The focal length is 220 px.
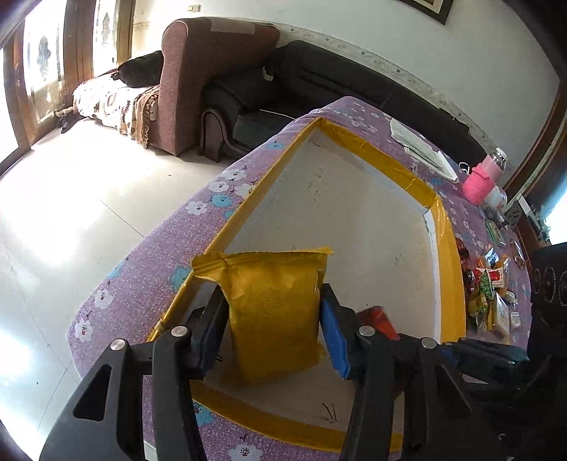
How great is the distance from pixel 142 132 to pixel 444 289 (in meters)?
1.648

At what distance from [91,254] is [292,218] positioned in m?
1.101

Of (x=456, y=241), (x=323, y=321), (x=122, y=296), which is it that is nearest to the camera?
(x=323, y=321)

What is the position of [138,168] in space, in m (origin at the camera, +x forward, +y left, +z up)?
(1.183, 0.873, 0.418)

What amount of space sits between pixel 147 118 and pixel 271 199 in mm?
1417

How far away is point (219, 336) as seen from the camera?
3.42 inches

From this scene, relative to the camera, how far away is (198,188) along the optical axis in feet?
3.973

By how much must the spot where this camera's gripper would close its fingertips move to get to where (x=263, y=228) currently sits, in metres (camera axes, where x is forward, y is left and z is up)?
(0.046, 0.007, 0.038)

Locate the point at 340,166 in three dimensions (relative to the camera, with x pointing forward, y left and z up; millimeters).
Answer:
(269, -89, 88)

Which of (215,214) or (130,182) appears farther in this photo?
(130,182)

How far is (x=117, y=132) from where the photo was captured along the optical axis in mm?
1330

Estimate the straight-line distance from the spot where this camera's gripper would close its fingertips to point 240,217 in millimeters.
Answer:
52

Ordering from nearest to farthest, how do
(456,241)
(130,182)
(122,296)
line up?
(122,296) → (456,241) → (130,182)

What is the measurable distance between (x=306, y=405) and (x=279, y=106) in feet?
4.640

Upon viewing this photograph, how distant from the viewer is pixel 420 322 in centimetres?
17.0

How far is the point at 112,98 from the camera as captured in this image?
107.8cm

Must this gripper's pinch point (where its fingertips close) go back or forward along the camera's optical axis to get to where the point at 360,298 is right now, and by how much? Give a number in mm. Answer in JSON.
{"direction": "forward", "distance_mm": 37}

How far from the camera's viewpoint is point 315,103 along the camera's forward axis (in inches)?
49.13

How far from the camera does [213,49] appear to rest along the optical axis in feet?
2.789

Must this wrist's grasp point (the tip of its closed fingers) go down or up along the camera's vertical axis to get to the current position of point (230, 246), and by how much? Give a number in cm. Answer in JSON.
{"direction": "up", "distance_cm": 2.5}

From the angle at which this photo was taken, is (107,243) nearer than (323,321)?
No

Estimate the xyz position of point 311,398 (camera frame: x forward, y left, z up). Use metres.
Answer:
(0.112, -0.025, -0.108)

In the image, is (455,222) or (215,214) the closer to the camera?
(215,214)

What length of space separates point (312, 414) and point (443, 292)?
0.194 metres

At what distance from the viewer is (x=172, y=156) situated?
4.298 ft

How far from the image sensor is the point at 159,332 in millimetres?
85

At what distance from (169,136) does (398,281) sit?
1.419m
